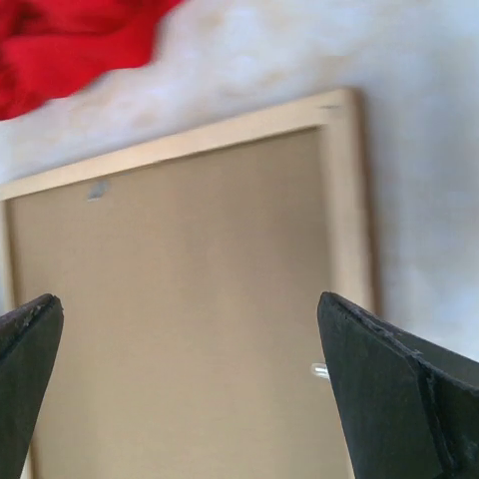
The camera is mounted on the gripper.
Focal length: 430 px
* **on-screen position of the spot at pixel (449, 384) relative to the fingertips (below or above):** below
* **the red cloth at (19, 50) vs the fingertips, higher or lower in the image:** higher
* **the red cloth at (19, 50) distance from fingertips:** 26.0cm
